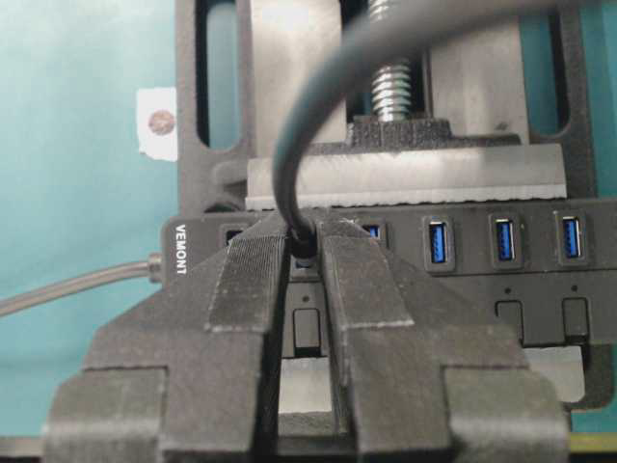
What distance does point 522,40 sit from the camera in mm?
261

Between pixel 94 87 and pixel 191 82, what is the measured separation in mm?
42

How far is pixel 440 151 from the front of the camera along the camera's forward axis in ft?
0.651

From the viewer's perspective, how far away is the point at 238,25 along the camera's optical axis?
0.249 meters

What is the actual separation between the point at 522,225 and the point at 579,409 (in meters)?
0.084

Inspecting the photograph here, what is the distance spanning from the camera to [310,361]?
0.190 meters

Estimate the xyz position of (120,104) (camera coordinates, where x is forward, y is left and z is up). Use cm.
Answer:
(25.7, 7.6, 5.5)

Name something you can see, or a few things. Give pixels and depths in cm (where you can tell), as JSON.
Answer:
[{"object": "fixed hub", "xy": [501, 290], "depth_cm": 19.2}, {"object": "USB", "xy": [304, 253]}]

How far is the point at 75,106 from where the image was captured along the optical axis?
0.844 feet

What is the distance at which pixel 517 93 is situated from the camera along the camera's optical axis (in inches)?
8.91

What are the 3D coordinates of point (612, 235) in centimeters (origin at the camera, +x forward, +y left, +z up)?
(19.4, -9.6, 0.1)

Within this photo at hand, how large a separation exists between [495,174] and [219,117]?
117mm

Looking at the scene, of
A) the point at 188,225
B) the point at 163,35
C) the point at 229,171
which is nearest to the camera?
the point at 188,225

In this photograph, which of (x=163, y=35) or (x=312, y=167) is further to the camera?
(x=163, y=35)

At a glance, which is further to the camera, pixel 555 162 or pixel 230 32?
pixel 230 32

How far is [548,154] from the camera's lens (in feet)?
0.647

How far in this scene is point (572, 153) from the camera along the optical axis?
0.243 meters

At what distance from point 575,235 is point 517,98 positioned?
0.194 ft
